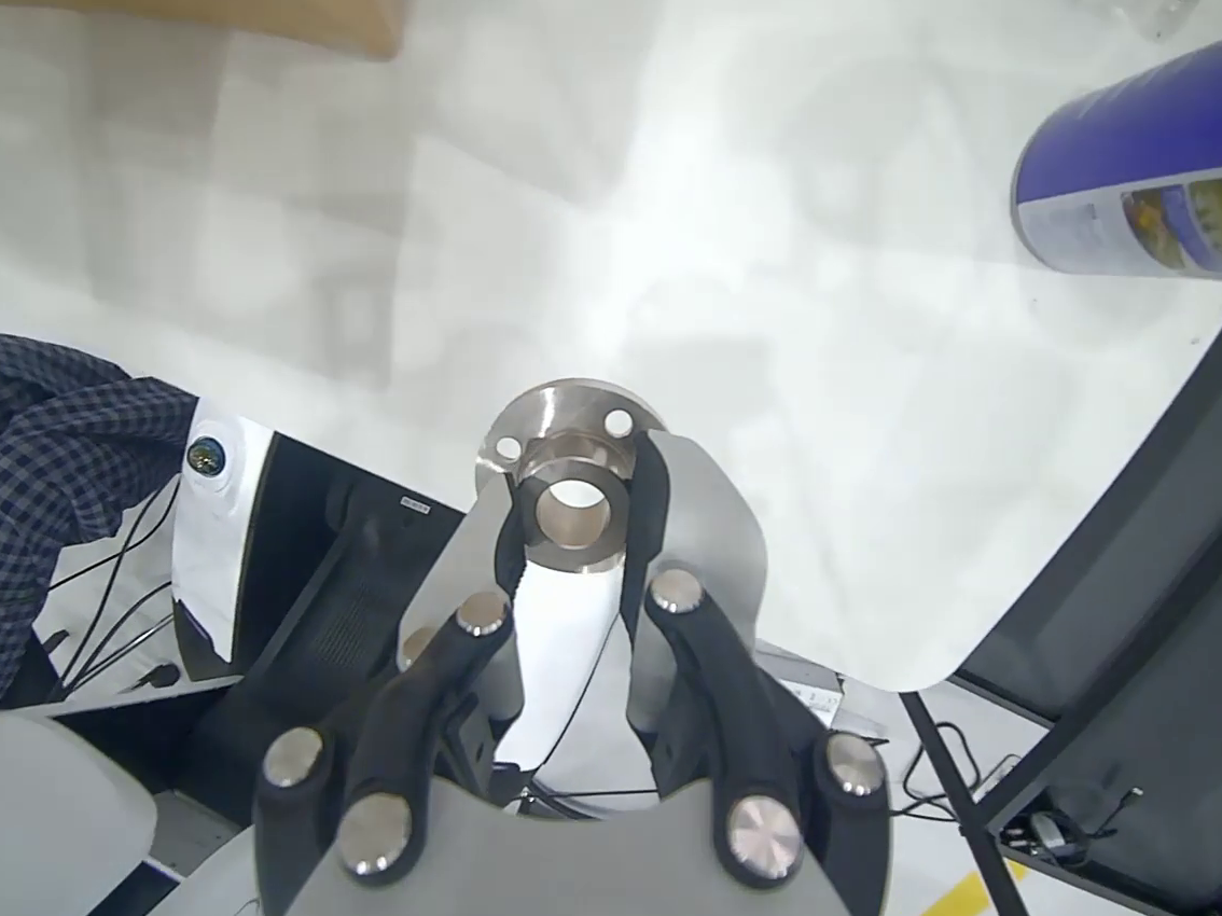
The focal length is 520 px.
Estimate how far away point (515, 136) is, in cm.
21.6
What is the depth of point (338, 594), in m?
0.689
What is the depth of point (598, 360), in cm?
24.3
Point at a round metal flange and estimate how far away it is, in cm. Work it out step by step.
Location: (568, 430)
Edge pixels: (531, 560), (591, 380)
Apparent span = √((591 − 531)² + (560 − 380)²) = 190 px
Real span ≈ 4.8 cm
Distance = focal length × real span ÷ apparent span = 520 × 4.8 ÷ 190 = 13.1 cm
